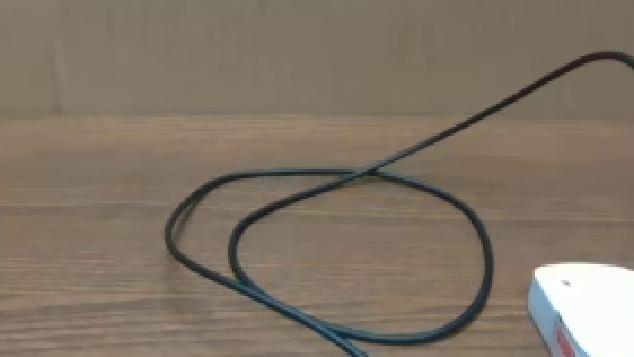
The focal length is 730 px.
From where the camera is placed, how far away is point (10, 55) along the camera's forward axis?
598mm

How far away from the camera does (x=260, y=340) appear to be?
0.38m

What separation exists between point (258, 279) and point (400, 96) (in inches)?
10.61

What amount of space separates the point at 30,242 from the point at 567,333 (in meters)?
0.31

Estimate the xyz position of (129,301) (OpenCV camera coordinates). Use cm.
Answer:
(-10.4, 6.8, 40.0)

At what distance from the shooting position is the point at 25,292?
402 millimetres

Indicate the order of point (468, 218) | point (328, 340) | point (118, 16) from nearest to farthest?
point (328, 340), point (468, 218), point (118, 16)

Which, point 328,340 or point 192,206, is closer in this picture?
point 328,340

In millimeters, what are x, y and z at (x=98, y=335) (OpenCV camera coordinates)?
(-114, 82, 374)

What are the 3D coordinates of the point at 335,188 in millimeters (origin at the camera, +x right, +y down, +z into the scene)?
(11, 7, 522)

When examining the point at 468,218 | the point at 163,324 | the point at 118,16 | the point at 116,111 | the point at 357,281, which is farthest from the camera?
the point at 116,111

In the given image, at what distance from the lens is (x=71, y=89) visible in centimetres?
61.6

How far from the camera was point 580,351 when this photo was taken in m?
0.32

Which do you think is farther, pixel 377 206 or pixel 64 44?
pixel 64 44

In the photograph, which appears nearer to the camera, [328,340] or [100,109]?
[328,340]

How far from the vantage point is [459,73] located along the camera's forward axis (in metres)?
0.63

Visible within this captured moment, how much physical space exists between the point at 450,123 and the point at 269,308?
0.952 feet

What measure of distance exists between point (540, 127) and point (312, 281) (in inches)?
11.54

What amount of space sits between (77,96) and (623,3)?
0.46 meters

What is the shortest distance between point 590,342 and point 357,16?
1.169 feet

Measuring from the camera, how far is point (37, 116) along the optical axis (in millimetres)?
614

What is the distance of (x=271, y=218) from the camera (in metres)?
0.48

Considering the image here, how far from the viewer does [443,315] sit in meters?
0.41
